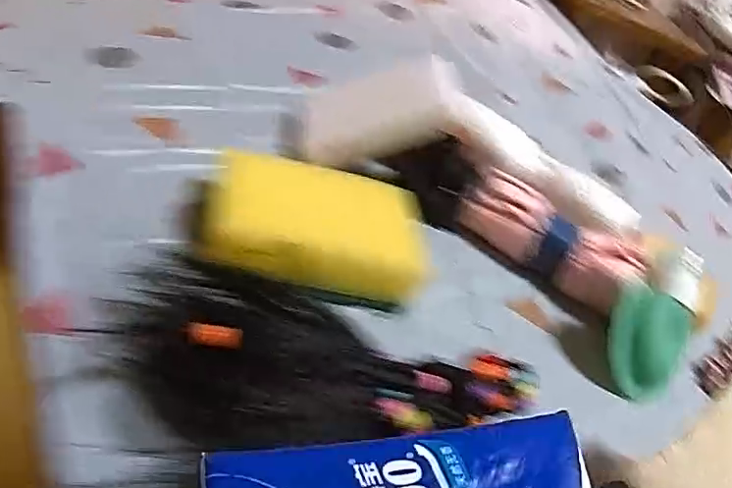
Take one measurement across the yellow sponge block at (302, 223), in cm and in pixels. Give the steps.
Actual span: about 10.5 cm
Edge pixels: (208, 200), (426, 253)
Span in the image = sqrt((426 - 208)^2 + (253 - 200)^2) = 224 px
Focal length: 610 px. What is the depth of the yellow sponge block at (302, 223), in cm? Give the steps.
Distance from the camera = focal length * actual span / span in the image = 610 * 10.5 / 224 = 28.6 cm
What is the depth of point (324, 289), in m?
0.278
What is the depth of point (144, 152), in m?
0.293
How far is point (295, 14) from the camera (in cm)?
48.0
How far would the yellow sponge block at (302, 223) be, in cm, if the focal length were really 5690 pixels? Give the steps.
Distance from the camera = focal length * actual span / span in the image = 5690 * 10.5 / 224 = 266.7 cm
